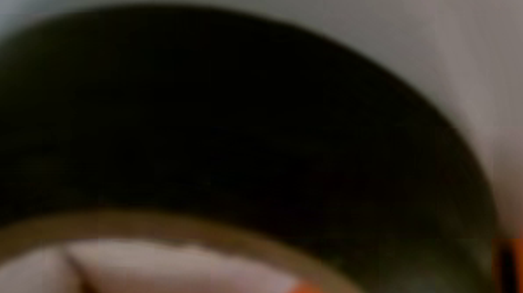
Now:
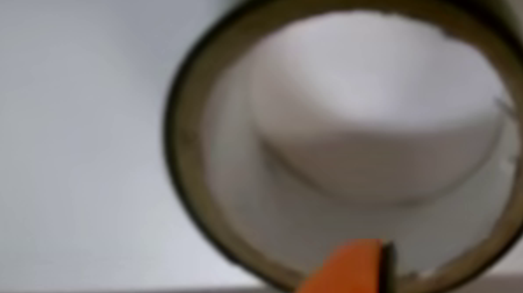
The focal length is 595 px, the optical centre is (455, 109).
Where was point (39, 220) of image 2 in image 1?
out of view
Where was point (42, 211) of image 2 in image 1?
out of view
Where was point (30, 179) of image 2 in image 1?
out of view
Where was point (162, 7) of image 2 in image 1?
out of view
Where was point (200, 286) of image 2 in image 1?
out of view
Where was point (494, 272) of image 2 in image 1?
out of view
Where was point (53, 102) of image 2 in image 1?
out of view
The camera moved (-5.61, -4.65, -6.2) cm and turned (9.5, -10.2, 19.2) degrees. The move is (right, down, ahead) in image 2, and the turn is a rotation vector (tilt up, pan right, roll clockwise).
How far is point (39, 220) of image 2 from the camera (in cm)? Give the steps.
Match in image 1: out of view, so can't triangulate
Depth by eye ≈ 9.8 cm
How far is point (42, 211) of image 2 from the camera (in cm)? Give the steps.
Match in image 1: out of view, so can't triangulate
Depth by eye ≈ 9.7 cm
